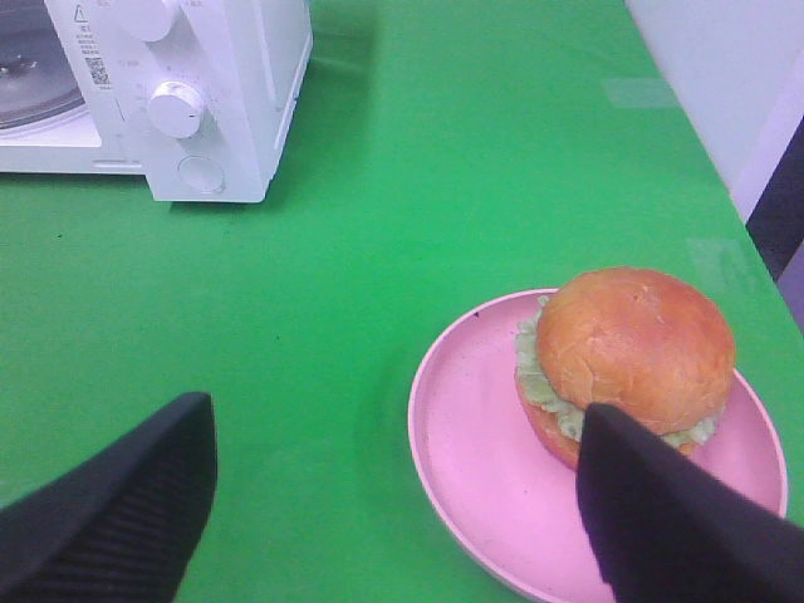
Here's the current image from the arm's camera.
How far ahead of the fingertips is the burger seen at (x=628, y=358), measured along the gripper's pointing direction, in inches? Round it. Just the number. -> 6
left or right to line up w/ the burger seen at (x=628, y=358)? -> right
